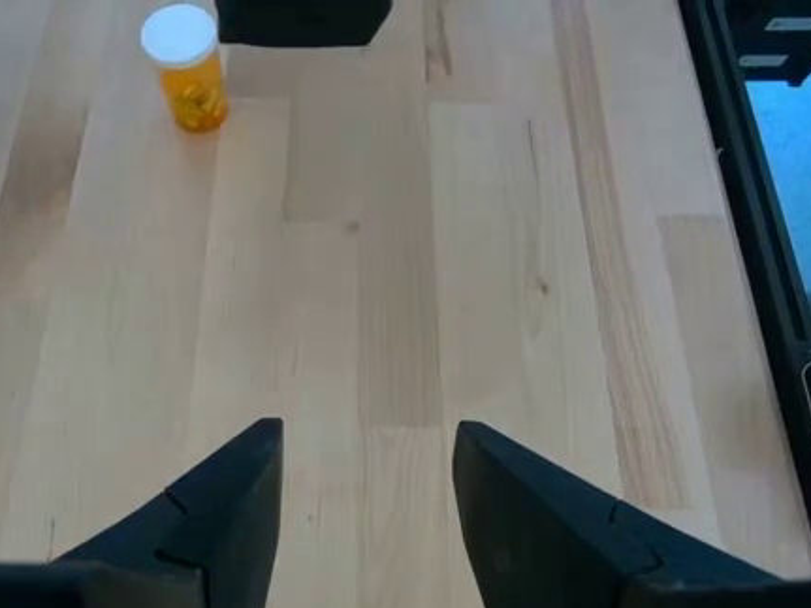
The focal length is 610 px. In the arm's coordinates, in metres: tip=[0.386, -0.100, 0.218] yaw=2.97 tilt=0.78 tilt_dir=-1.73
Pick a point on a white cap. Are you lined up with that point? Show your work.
White cap: pixel (179, 36)
Where the gripper would land if lowered straight down: (341, 562)
Offset right in the image ≈ -0.093 m
Offset up in the image ≈ 0.283 m
Image right, in the arm's axes = (cos(yaw), sin(yaw)) = (cos(2.97), sin(2.97)) = (-0.985, 0.171)
Image up, in the arm's axes = (-sin(yaw), cos(yaw)) = (-0.171, -0.985)
Move = offset right · image right + offset up · image up = -0.093 · (-0.985, 0.171) + 0.283 · (-0.171, -0.985) = (0.043, -0.295) m
Target = tip + move = (0.386, -0.100) + (0.043, -0.295) = (0.429, -0.395) m
Length of the move = √(0.043² + (-0.295)²) = 0.298 m
Lined up (within 0.02 m)? 0.298 ≥ 0.02, so no
